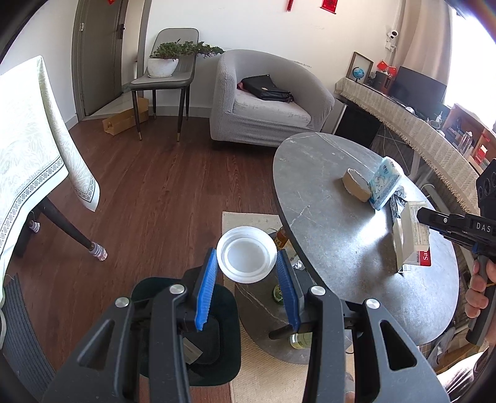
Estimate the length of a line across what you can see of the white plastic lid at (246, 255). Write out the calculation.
True size: about 3.8 cm
Edges: (244, 226), (249, 283)
Size in pixels = sqrt((249 - 244)^2 + (283 - 226)^2) = 57 px
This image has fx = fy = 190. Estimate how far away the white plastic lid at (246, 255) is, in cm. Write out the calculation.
Distance = focal length * true size / size in pixels = 190 * 3.8 / 57 = 12.7 cm
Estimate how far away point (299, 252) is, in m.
0.178
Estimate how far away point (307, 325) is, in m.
0.063
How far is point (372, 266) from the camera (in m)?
0.174
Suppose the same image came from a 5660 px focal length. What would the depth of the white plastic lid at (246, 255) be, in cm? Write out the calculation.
Distance = focal length * true size / size in pixels = 5660 * 3.8 / 57 = 377.3 cm
